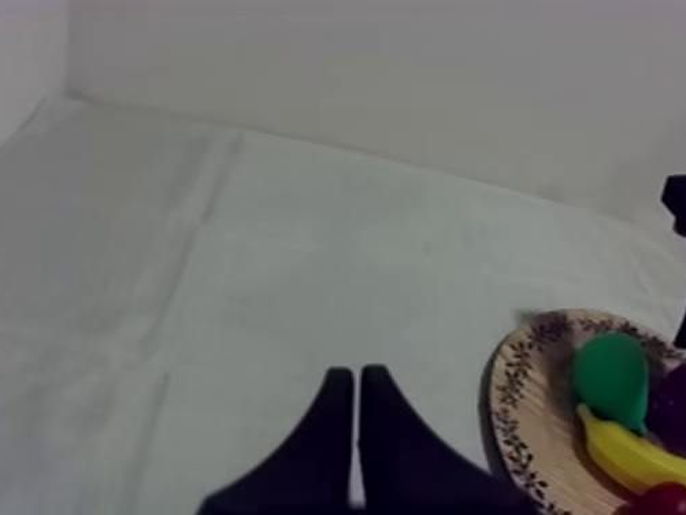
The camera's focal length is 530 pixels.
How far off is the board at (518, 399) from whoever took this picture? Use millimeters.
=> around 379 mm
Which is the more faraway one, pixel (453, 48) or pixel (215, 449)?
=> pixel (453, 48)
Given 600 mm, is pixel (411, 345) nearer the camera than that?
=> yes
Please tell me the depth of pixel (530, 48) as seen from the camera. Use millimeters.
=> around 608 mm
